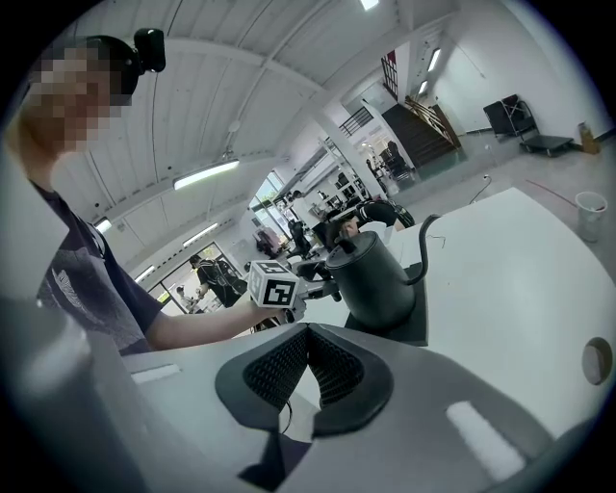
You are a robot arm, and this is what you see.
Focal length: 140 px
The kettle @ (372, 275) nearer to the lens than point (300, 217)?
Yes.
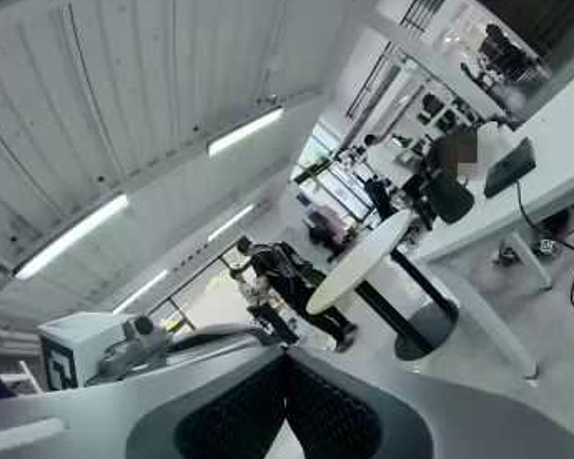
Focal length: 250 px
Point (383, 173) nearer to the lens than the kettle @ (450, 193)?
No.
